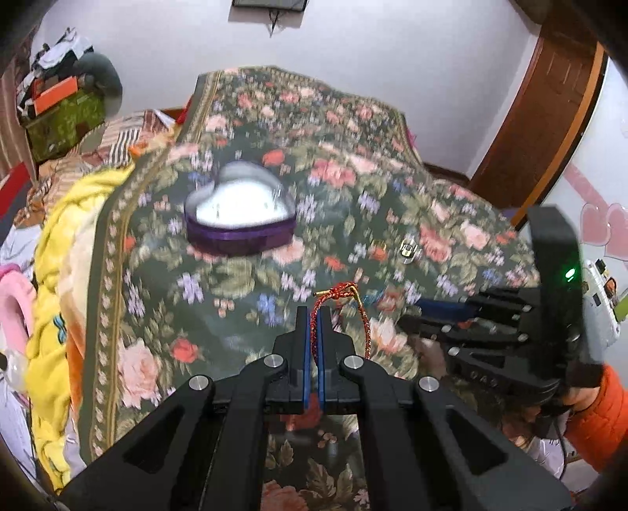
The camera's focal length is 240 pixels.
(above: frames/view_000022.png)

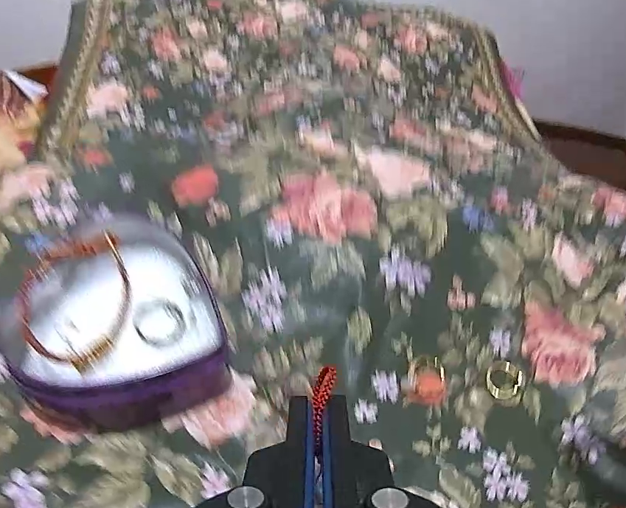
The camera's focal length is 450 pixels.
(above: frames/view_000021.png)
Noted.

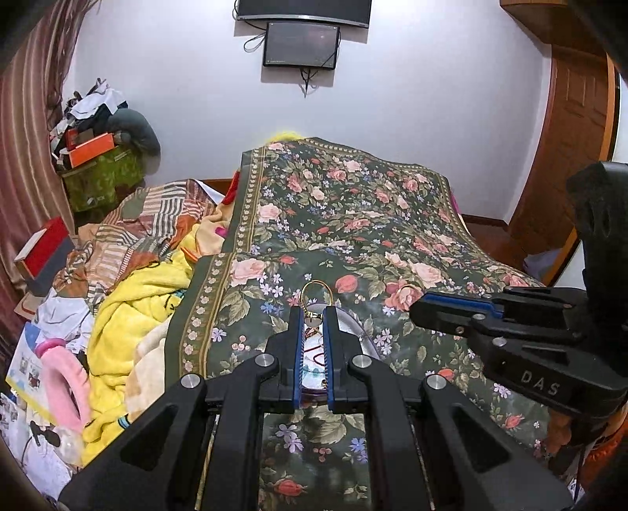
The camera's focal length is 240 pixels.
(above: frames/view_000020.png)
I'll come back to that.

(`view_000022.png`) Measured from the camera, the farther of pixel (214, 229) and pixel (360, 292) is pixel (360, 292).
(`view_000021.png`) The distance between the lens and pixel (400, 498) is 74 millimeters.
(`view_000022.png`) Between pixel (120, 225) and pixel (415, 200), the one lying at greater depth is pixel (415, 200).
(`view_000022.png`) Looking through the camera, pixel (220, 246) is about 190 millimeters away.
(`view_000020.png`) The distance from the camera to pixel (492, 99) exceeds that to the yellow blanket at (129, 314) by 865 millimeters.
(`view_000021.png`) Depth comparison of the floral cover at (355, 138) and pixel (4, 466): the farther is the floral cover at (355, 138).
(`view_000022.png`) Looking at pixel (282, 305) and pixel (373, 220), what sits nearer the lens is pixel (282, 305).
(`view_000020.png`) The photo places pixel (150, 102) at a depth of 1017 millimeters.
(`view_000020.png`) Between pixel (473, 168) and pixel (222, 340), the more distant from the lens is pixel (473, 168).
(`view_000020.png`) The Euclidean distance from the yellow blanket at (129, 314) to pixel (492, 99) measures 2188 millimeters.
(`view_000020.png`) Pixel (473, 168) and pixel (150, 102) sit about 2351 millimeters from each other.
